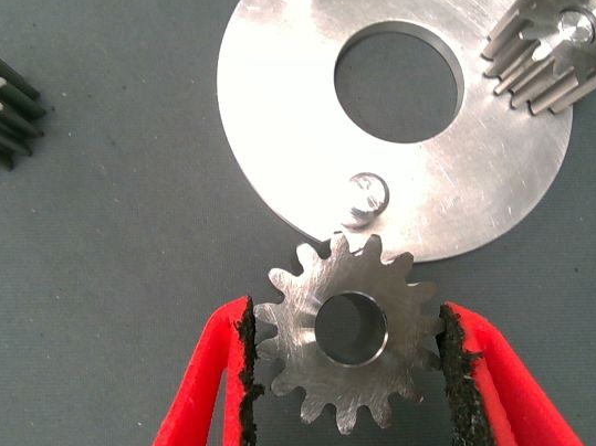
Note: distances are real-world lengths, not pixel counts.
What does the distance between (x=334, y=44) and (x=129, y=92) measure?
79mm

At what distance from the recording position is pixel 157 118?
159 mm

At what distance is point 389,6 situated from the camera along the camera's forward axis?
0.163 meters

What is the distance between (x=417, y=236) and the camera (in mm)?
150

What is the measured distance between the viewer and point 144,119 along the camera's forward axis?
15.8 centimetres

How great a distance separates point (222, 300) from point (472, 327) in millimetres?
90

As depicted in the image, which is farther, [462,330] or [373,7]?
[373,7]

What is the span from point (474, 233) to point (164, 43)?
5.34 inches

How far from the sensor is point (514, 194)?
0.154 m

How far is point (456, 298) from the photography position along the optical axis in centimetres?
15.4

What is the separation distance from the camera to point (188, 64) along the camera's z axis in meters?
0.162

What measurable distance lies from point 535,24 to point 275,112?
0.091m

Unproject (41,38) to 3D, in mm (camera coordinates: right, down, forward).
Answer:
(-97, -70, 161)

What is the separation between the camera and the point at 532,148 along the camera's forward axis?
15.7 centimetres

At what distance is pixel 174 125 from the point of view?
0.159 m

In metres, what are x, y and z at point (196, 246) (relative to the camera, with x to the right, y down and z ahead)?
(-0.036, 0.008, 0.153)

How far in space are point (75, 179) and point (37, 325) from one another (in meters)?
0.051

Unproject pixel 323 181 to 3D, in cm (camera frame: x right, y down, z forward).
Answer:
(0.9, -1.5, 15.1)

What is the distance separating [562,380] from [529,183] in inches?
2.79

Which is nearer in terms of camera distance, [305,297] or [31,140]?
[305,297]

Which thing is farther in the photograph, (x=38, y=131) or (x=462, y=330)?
(x=38, y=131)
